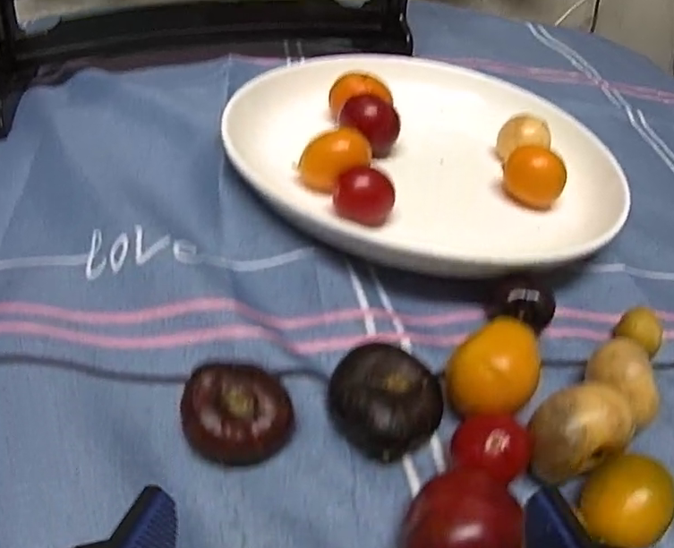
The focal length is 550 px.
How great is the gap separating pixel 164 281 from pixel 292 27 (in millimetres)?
309

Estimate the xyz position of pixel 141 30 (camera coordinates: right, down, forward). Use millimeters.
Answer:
(-166, -213, 421)

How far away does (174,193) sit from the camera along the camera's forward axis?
30.5 centimetres

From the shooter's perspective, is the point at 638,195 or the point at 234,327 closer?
the point at 234,327

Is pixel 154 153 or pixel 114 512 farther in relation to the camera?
pixel 154 153

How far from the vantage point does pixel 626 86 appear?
0.519 metres

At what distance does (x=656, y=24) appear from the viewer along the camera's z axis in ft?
3.697

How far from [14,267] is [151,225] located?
0.078 metres

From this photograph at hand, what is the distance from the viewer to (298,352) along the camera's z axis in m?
0.236

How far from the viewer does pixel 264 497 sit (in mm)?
185

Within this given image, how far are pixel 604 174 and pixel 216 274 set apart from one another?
0.848ft

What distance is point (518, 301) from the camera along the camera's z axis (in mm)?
248

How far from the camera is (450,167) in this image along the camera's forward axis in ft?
1.165

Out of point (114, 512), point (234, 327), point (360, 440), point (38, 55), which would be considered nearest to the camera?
point (114, 512)

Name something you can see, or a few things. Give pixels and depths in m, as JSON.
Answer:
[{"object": "white plate", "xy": [456, 206], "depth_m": 0.323}, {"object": "big red fruit", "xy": [460, 534], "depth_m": 0.147}]

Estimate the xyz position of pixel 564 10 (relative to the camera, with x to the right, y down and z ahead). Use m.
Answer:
(0.519, -0.632, 1.105)

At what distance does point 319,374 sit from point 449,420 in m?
0.058

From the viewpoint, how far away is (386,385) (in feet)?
0.669
